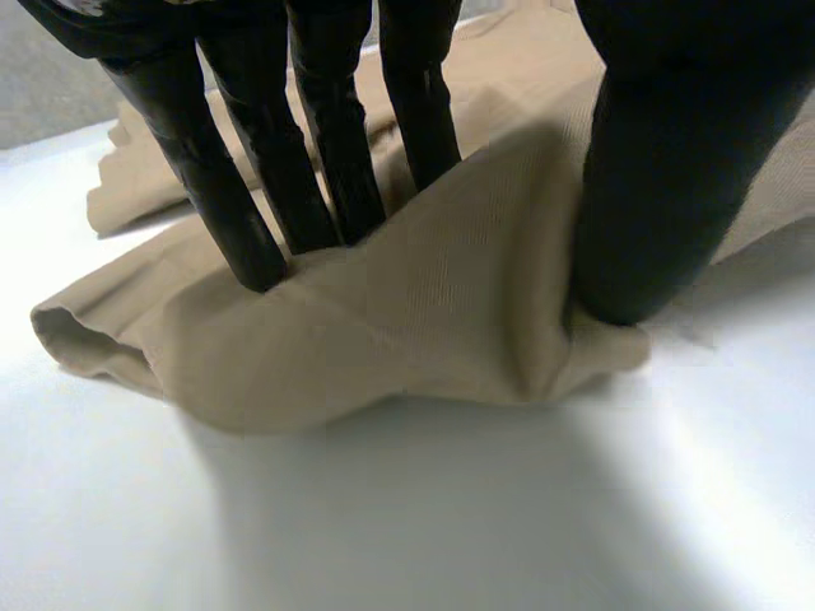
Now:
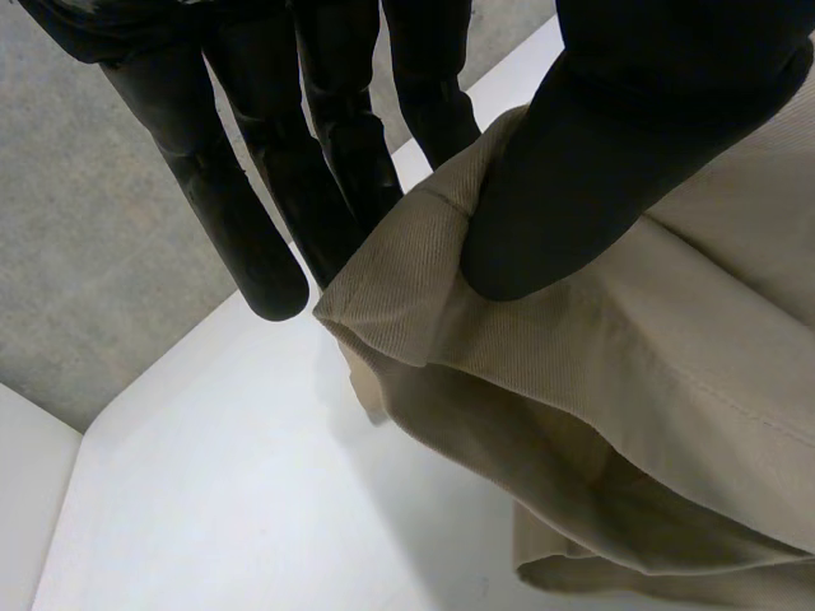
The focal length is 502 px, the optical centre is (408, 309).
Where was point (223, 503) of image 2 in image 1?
out of view
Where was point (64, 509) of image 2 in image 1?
out of view
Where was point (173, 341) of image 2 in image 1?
[35, 138]
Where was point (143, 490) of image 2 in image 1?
out of view
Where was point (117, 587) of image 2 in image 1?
out of view
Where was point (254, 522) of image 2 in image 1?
out of view
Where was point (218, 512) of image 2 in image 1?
out of view
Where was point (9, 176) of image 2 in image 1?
out of view
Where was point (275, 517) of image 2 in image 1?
out of view
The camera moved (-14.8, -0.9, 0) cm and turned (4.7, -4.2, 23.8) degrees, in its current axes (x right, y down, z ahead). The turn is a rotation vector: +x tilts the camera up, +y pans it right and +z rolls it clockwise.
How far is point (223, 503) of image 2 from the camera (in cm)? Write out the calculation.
Match in image 1: out of view, so can't triangulate
Depth by eye ≈ 33.6 cm
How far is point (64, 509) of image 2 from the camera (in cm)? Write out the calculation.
Match in image 1: out of view, so can't triangulate
Depth by eye ≈ 50.2 cm
